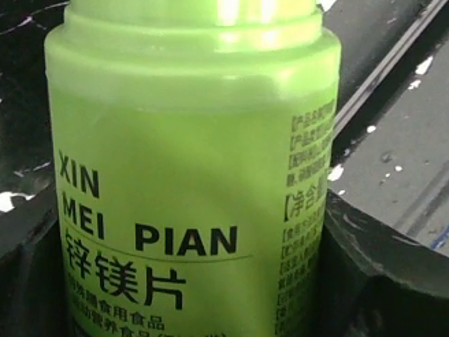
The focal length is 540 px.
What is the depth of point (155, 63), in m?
0.071
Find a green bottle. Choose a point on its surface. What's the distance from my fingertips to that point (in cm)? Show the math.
Where the fingertips would meet: at (190, 171), depth ≈ 14.9 cm
Green bottle: at (193, 56), depth ≈ 7.1 cm
Ahead = object depth - fingertip depth = 7.1 - 14.9 = -7.8 cm
Right of the fingertips ≈ 0.1 cm
Down from the fingertips ≈ -2.5 cm
Total distance = sqrt(ahead^2 + right^2 + down^2) = sqrt((-7.8)^2 + 0.1^2 + (-2.5)^2) = 8.2 cm
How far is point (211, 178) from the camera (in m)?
0.075
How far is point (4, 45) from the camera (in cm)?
15.1
